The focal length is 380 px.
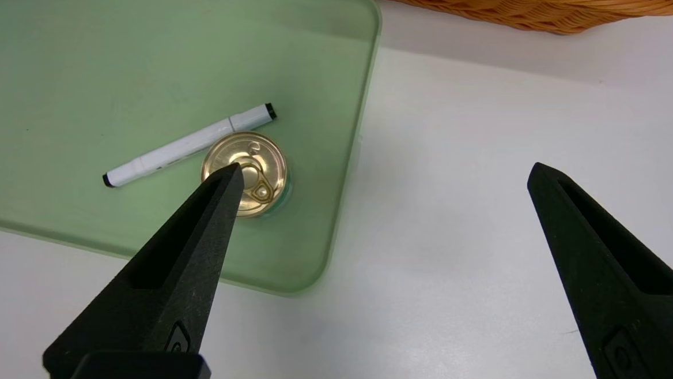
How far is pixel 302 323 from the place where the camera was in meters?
0.30

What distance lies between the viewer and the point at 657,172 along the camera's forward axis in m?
0.29

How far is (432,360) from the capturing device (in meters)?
0.28

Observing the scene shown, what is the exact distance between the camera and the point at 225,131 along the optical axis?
12.29 inches

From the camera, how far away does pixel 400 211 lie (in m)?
0.30

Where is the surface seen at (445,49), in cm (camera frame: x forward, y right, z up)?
(32.7, 9.7, 12.4)

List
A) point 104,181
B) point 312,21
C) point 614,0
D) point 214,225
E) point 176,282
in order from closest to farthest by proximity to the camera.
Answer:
1. point 176,282
2. point 214,225
3. point 614,0
4. point 104,181
5. point 312,21

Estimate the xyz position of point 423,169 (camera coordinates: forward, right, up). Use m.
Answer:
(0.310, 0.073, 0.017)

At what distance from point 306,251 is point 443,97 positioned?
175 mm

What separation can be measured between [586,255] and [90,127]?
38.3 centimetres

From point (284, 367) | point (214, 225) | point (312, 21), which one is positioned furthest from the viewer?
point (312, 21)

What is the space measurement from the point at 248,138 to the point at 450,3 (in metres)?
0.21

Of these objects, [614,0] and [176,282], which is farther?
[614,0]

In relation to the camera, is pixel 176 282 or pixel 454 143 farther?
pixel 454 143

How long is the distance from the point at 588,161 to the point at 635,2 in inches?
4.76

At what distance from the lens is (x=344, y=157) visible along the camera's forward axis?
315 mm

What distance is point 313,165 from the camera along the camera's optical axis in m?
0.32

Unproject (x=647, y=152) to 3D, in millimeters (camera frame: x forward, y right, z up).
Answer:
(296, 258, 31)

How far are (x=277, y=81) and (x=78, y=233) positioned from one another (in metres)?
0.21

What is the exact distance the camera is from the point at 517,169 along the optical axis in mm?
303

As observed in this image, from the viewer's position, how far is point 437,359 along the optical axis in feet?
0.93

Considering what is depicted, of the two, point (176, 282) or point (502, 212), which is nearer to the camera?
point (176, 282)

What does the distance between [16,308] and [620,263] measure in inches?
16.35
